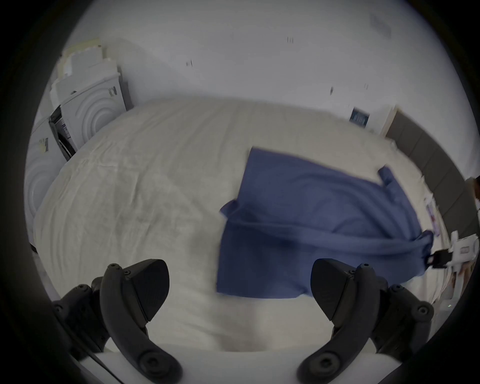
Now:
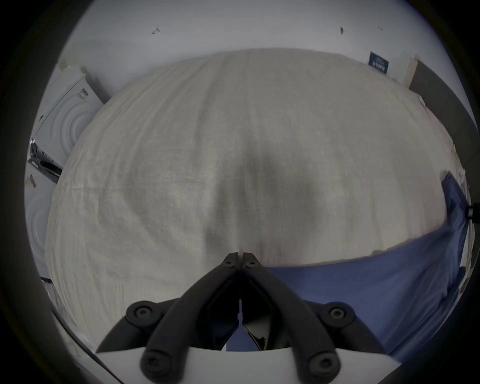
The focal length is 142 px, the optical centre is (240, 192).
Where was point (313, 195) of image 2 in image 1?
[275, 190]
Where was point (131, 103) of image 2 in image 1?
[162, 119]
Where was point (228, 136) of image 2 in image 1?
[236, 159]
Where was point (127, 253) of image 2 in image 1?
[163, 206]
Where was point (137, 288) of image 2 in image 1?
[165, 227]
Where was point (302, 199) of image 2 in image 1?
[269, 191]
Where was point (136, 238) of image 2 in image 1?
[174, 198]
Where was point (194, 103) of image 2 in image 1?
[217, 136]
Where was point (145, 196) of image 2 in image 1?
[184, 178]
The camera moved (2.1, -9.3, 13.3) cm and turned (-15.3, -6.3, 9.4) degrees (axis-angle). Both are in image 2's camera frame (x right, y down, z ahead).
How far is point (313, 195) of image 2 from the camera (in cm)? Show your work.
Match in image 1: (275, 190)
Lens distortion: too large to triangulate
Depth by eye ~ 12.6 cm
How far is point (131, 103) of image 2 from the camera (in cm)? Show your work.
Match in image 1: (162, 119)
Lens distortion: too large to triangulate
Depth by eye ~ 31.6 cm
